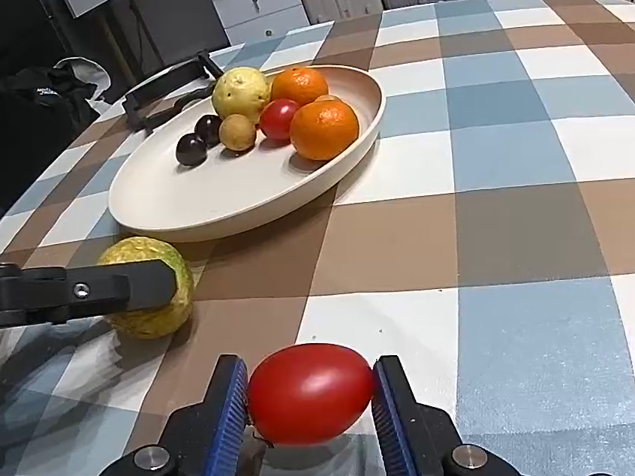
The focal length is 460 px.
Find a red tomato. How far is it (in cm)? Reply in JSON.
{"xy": [308, 391], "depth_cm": 11.8}
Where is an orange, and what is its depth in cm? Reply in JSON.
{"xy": [325, 127], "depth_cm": 27.0}
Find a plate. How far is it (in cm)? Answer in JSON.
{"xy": [233, 191], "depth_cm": 30.3}
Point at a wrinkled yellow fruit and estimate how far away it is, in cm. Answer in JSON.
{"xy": [145, 323], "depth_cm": 20.5}
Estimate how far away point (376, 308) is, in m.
0.198
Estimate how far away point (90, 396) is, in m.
0.210
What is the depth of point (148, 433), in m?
0.184
